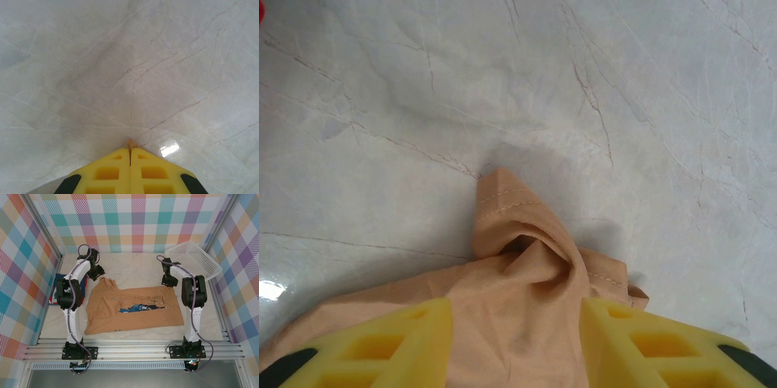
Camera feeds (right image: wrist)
distance from fingertips to the bunched hem located at x=518, y=242? A rough figure will do.
It measures 0.05 meters.
